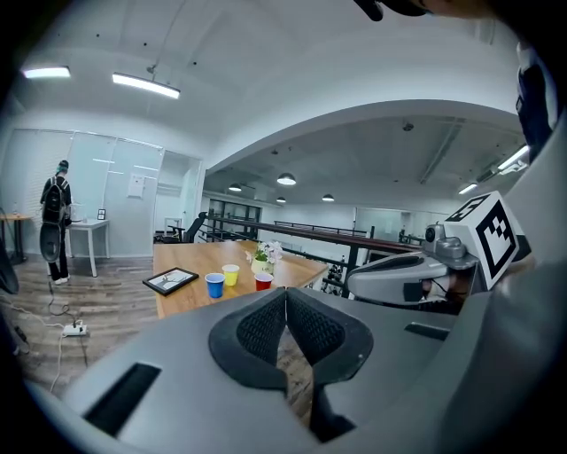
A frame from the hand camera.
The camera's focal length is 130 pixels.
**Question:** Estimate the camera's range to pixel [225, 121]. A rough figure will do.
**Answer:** 281 centimeters

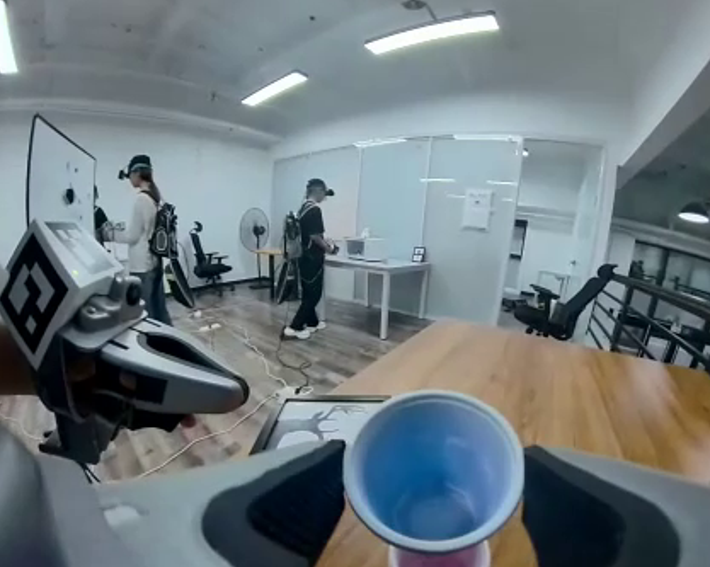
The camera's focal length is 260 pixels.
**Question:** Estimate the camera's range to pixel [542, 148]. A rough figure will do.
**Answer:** 243 centimeters

